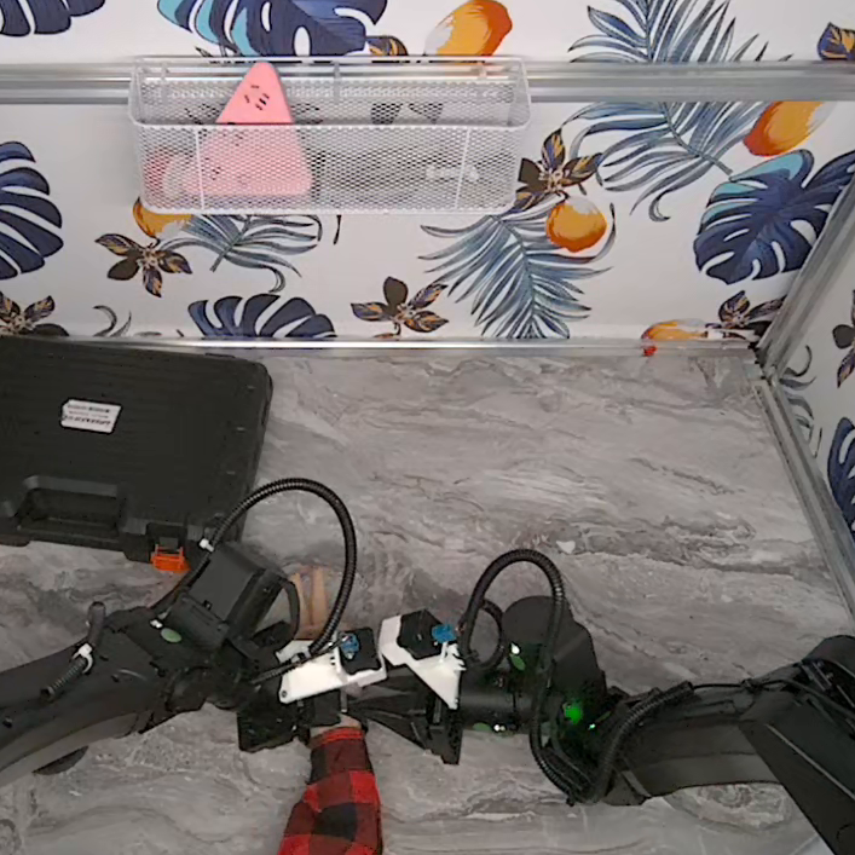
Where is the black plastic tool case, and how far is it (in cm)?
(126, 443), 106.7 cm
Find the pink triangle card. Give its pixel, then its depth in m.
(254, 150), 0.928 m
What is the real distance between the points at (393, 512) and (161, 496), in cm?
27.6
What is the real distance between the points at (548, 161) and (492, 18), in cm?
19.8
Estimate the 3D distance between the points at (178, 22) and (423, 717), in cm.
72.0
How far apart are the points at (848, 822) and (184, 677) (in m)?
0.407
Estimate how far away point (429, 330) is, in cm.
127.2
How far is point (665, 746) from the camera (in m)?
0.622
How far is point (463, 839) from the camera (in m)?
0.844
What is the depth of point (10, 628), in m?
0.977
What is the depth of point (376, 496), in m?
1.092
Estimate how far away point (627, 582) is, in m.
1.015
